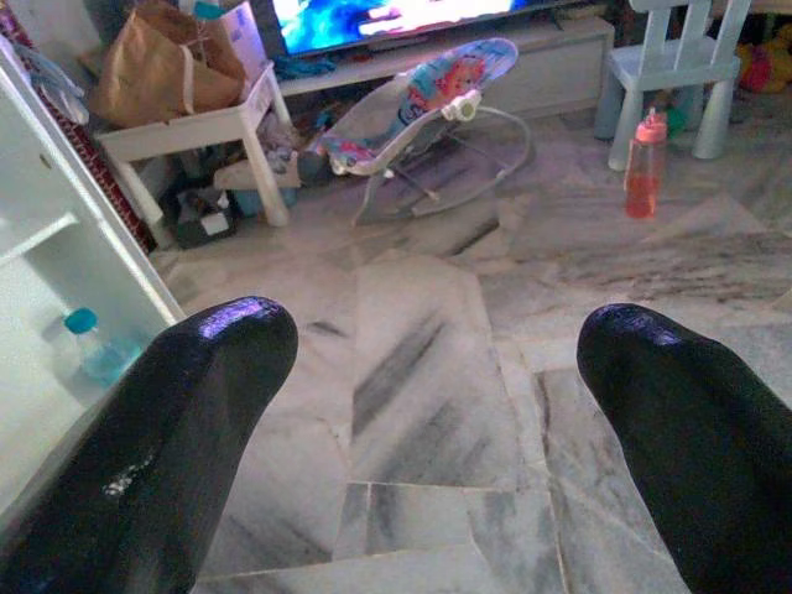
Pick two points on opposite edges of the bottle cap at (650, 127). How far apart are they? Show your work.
True span ≈ 8.3 cm
Edge pixels: (650, 109), (650, 142)
Span in pixels = 142 - 109 = 33 px
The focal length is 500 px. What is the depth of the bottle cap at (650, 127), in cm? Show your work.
Depth = focal length * true span / span in pixels = 500 * 8.3 / 33 = 125.8 cm
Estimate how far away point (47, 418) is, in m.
0.611
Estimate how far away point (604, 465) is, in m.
0.889
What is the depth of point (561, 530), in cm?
82.8
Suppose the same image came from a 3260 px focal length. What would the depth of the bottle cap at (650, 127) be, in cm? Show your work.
Depth = focal length * true span / span in pixels = 3260 * 8.3 / 33 = 819.9 cm
